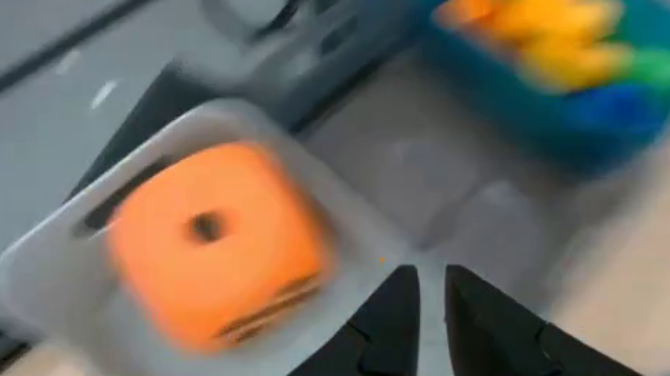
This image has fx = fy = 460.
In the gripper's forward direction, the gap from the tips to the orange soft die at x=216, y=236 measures 9.0 cm.
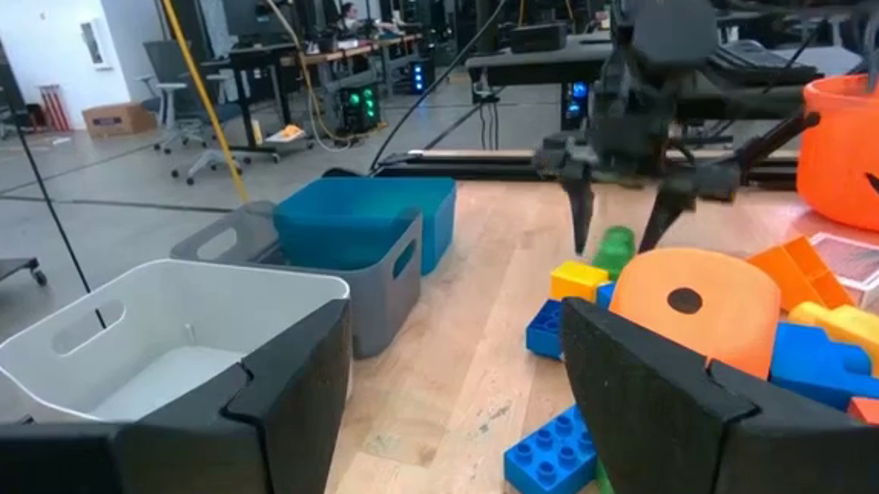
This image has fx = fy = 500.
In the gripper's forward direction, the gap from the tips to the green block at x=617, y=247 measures 31.1 cm.
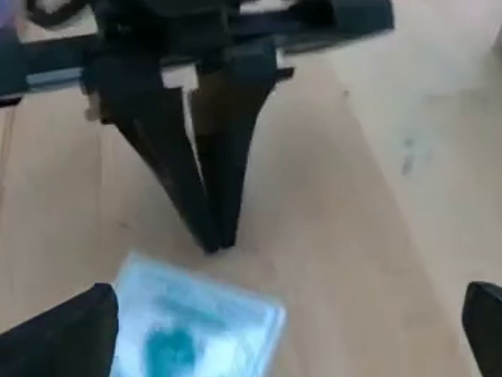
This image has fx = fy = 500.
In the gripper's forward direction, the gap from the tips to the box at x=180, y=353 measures 6.3 cm.
